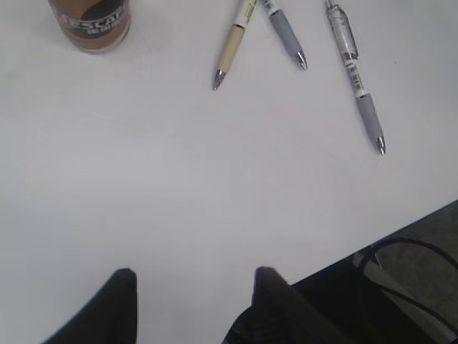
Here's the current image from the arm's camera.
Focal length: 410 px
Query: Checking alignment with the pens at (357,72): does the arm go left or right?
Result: Right
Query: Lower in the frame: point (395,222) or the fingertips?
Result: The fingertips
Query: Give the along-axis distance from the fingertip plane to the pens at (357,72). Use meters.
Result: 0.283m
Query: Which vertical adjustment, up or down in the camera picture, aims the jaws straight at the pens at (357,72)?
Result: Up
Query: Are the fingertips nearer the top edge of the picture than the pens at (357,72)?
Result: No
